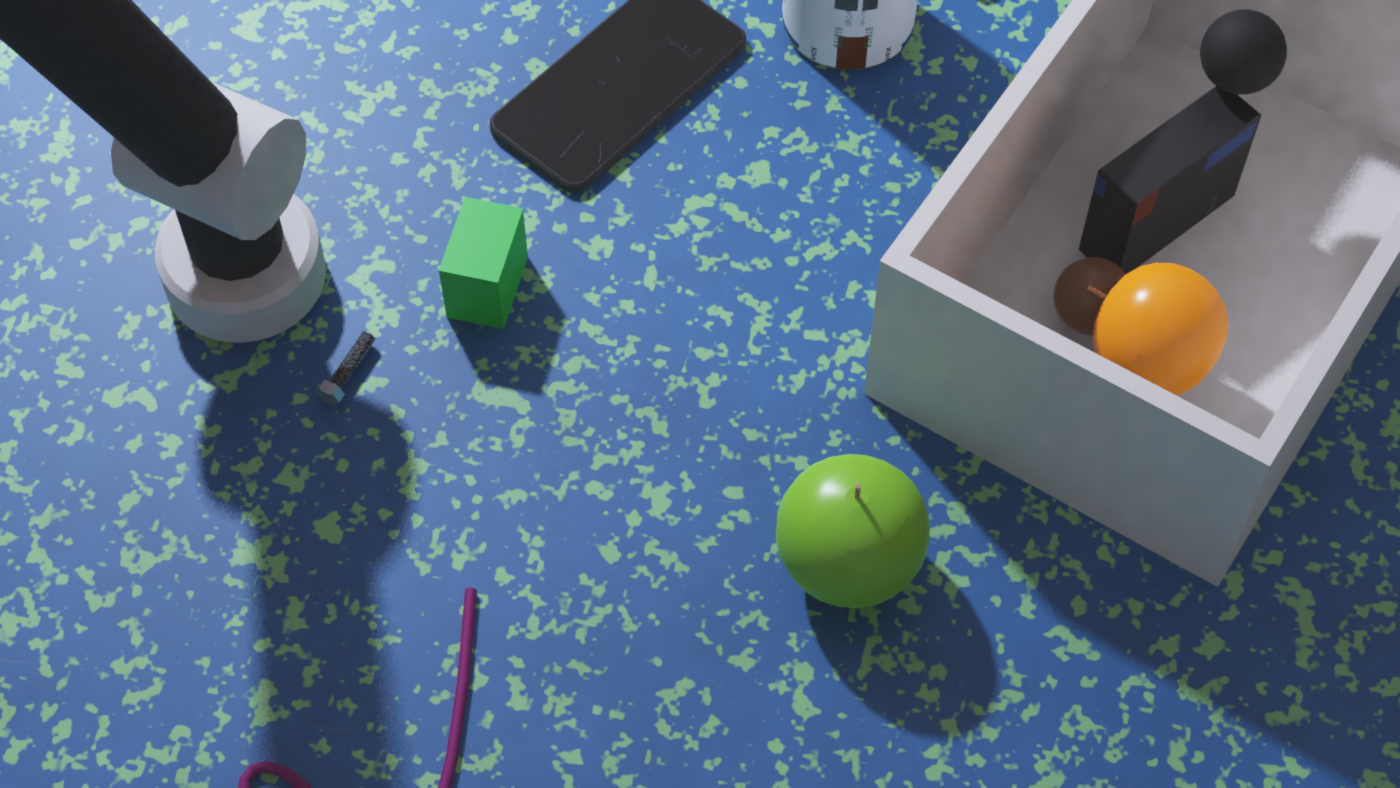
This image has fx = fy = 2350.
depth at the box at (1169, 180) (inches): 46.2
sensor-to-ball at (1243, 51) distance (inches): 46.1
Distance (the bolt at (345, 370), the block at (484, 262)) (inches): 3.5
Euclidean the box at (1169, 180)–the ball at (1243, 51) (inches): 2.9
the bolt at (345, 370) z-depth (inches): 46.9
